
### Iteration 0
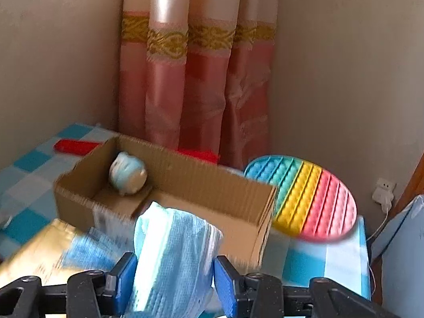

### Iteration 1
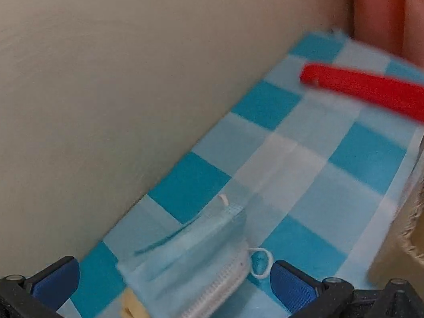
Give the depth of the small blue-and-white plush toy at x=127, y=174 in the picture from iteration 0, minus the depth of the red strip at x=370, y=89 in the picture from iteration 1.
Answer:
5.7 inches
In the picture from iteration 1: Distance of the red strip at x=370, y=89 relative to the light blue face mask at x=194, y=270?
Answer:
9.0 inches
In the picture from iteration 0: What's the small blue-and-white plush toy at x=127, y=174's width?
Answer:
2.0 inches
